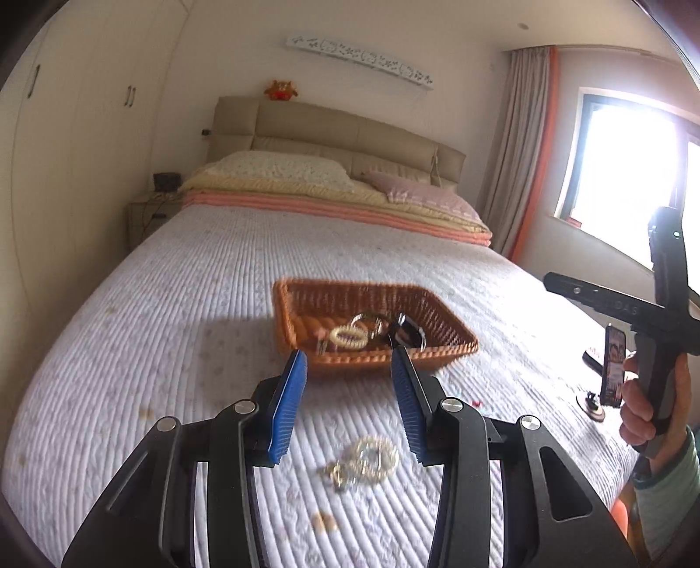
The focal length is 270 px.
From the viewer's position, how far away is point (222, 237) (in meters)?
0.70

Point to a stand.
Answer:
(591,408)

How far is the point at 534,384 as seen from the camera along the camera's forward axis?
39.2cm

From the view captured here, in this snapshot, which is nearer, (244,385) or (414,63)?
(244,385)

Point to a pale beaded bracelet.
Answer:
[372, 457]

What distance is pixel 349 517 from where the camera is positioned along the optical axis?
17.4cm

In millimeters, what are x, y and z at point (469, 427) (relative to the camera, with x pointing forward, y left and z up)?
(67, -36, -41)

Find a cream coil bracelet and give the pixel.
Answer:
(348, 337)

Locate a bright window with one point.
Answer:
(625, 166)

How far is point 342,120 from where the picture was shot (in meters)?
1.54

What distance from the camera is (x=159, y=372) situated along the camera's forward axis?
0.841ft

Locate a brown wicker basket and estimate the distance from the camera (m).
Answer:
[357, 359], 0.289 m

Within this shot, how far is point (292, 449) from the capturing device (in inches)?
9.05

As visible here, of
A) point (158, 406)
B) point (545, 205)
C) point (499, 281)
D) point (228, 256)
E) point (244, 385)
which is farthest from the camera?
point (545, 205)

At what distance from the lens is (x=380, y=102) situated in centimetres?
164.2

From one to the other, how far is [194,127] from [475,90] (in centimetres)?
231.3

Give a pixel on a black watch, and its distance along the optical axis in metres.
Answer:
(409, 334), 0.407 metres

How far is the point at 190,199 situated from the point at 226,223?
1.214 feet

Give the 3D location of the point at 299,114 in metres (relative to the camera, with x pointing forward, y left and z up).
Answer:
(1.452, 0.321, 1.125)

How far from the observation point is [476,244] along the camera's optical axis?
1.54 meters

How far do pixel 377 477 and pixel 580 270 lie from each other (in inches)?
77.58

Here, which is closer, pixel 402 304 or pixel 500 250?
pixel 402 304

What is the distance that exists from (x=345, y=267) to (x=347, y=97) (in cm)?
159.3
